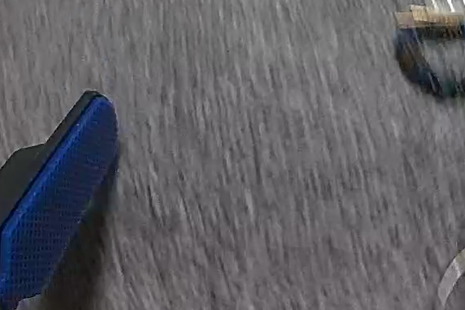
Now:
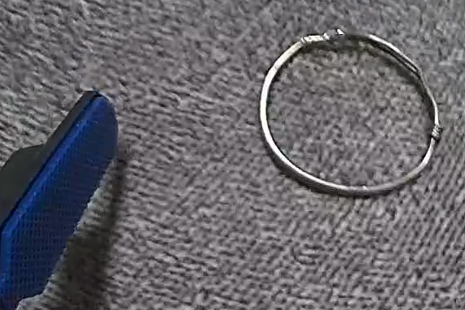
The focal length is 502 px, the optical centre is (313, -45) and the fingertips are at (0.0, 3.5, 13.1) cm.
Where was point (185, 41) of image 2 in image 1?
[364, 243]
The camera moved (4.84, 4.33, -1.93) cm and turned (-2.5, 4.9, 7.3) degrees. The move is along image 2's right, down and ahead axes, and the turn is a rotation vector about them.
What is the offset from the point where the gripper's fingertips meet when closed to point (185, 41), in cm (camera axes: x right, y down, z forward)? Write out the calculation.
Same point in image 1: (364, 243)
Lens distortion: too large to triangulate
Estimated depth ≈ 13.6 cm
Right of the camera = (x - centre x) × depth / focal length = (185 - 313) × 13.6 / 502 = -3.5 cm
Down from the camera = (y - centre y) × depth / focal length = (41 - (-45)) × 13.6 / 502 = 2.3 cm
Offset = (right, down, depth) - fingertips = (-3.5, 2.3, 13.6) - (0.0, 3.5, 13.1) = (-3.5, -1.2, 0.5) cm
Between the fingers? maybe
